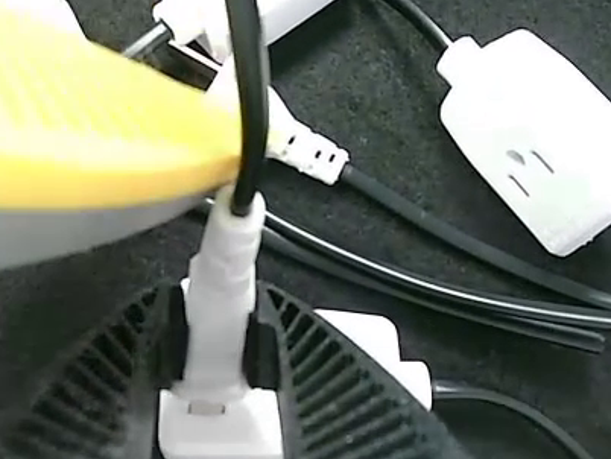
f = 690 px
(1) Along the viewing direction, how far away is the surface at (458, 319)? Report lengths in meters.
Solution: 0.165 m.
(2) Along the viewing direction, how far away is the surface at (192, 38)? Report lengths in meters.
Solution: 0.164 m.
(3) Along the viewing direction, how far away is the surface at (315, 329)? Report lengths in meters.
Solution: 0.114 m.
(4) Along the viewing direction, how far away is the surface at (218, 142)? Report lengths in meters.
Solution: 0.089 m.
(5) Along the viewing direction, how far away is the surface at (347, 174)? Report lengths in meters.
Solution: 0.167 m.
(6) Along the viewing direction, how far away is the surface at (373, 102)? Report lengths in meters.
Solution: 0.180 m.
